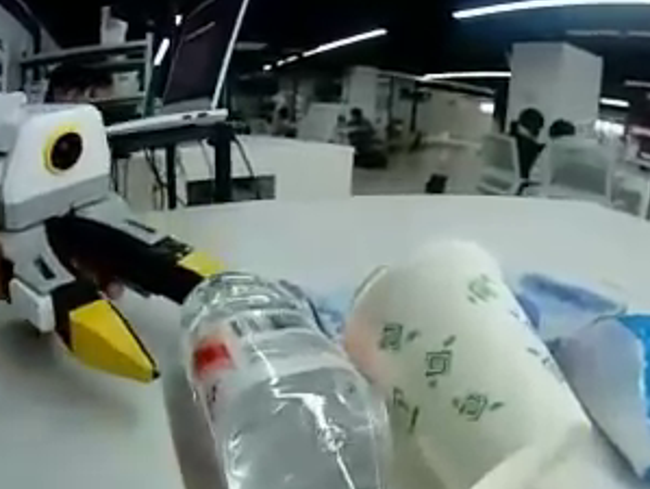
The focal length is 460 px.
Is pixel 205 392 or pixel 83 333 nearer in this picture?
pixel 205 392

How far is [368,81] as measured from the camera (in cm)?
558.5

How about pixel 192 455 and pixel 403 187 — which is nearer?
pixel 192 455

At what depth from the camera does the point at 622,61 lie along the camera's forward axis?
4504 millimetres

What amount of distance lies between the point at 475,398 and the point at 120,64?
5.383 metres

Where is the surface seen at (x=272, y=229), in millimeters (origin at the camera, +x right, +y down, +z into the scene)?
(-63, -19, 559)

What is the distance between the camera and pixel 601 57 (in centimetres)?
474.0

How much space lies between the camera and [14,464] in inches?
6.45

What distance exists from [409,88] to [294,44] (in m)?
1.533

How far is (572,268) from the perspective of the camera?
457 mm

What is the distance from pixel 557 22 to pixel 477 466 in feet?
19.682

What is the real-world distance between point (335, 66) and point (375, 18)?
2.619ft

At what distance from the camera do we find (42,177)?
0.227 m

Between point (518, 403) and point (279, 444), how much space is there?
7.2 cm

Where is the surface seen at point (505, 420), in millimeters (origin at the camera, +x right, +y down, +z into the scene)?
(53, 50, 121)

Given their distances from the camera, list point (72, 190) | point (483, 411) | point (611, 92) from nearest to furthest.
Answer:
point (483, 411) < point (72, 190) < point (611, 92)

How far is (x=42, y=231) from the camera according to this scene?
0.235 meters

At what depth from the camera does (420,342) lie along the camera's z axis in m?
0.151

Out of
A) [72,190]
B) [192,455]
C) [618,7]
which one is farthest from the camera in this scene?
[618,7]

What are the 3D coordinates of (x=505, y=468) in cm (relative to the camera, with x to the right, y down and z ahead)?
(5.5, 6.7, 12.1)

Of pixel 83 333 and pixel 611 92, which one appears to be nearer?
pixel 83 333

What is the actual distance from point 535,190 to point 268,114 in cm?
357.4

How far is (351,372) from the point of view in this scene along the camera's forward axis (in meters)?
0.146
